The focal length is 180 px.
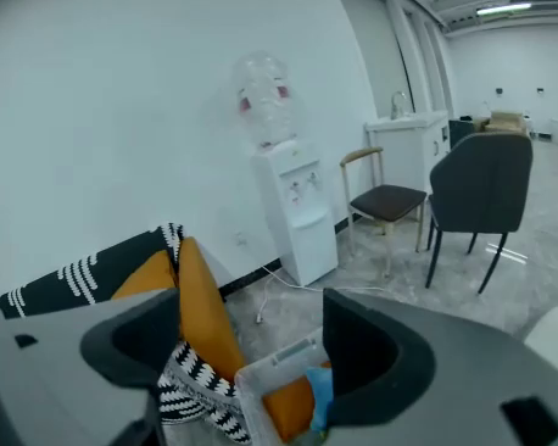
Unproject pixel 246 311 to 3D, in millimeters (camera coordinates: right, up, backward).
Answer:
(-186, -551, -1086)

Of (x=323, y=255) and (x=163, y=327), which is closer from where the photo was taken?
(x=163, y=327)

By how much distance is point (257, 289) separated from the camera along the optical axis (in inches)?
48.82

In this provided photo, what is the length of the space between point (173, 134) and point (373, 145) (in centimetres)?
155.2

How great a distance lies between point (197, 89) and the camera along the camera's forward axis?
76.2 centimetres

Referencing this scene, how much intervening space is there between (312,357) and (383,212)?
29.64 inches

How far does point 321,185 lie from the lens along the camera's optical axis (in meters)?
0.964

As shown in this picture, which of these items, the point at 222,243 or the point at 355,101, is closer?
the point at 222,243

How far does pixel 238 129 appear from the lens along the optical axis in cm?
93.6

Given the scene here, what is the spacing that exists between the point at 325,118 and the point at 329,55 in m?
0.538

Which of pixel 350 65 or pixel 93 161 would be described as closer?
pixel 93 161

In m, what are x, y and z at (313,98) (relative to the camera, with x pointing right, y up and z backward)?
(0.268, 0.853, -1.116)

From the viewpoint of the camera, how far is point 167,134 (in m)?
0.761

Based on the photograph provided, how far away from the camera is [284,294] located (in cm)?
115.5

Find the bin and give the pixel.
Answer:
(262, 414)

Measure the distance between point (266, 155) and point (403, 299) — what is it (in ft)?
3.413

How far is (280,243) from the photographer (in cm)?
116.1

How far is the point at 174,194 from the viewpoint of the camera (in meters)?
0.869
